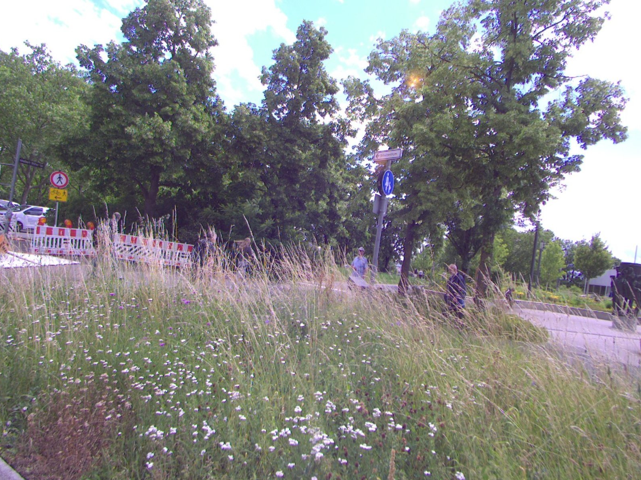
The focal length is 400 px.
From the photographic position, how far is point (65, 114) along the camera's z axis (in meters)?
18.6

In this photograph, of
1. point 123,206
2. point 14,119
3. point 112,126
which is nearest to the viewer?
point 112,126

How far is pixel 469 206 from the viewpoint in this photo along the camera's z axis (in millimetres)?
14528

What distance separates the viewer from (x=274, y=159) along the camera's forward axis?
60.1 feet

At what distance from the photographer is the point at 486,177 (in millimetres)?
11381

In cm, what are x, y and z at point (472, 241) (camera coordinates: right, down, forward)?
(1041, 7, 2704)

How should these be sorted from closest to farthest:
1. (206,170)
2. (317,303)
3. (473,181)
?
(317,303)
(473,181)
(206,170)

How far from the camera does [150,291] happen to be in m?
5.12

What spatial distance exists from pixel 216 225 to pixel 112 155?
5.62 m

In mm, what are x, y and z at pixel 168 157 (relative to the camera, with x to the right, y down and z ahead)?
(-5908, -3083, 15529)

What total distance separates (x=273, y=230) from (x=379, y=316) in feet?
43.2

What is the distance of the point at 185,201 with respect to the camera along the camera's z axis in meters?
21.6

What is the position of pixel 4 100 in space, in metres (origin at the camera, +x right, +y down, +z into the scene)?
(-22.45, -9.54, 28.53)

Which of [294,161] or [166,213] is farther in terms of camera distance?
[166,213]

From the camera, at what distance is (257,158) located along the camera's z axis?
17.6 metres

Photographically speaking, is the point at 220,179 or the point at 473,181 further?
the point at 220,179

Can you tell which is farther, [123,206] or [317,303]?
[123,206]

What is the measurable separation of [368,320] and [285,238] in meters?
13.1

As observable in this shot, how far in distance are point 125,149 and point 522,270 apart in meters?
75.6

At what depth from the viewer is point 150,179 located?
2056 cm

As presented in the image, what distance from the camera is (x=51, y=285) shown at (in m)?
4.88

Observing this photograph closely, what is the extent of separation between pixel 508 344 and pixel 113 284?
16.0 feet

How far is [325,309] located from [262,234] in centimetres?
1195
